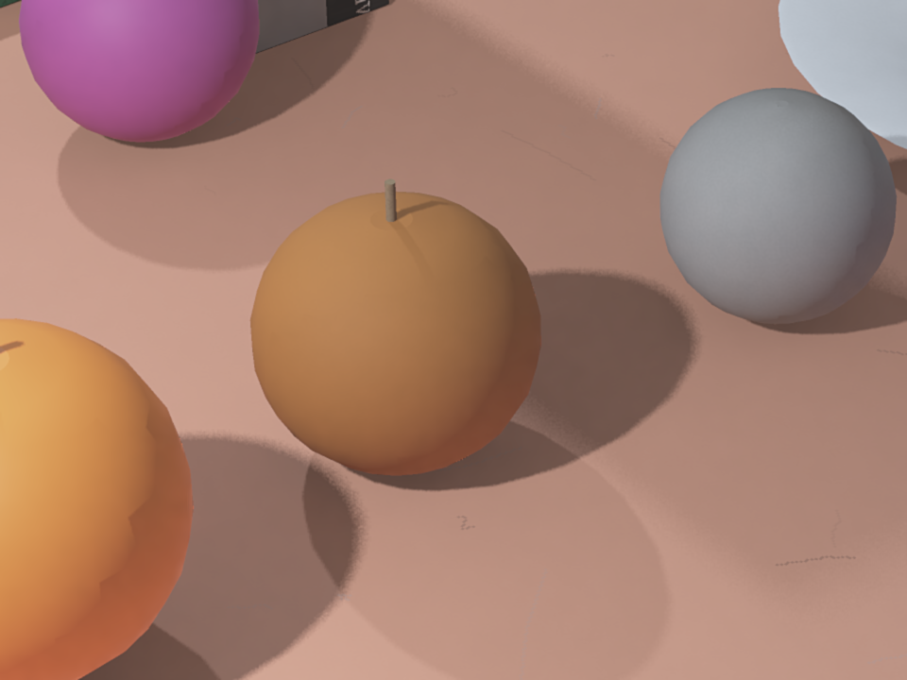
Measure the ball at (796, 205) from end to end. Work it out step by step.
Physical span ≈ 5.8 cm
Edge pixels: (660, 205), (896, 205)
Span in pixels = 896 − 660 = 236 px
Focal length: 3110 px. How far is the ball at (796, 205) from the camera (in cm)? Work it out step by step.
Depth = focal length × physical span ÷ span in pixels = 3110 × 5.8 ÷ 236 = 76.4 cm
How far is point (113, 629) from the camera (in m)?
0.66
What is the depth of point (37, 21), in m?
0.84
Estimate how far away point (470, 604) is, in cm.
70.4
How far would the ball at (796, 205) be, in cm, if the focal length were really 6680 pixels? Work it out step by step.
Depth = focal length × physical span ÷ span in pixels = 6680 × 5.8 ÷ 236 = 164.2 cm
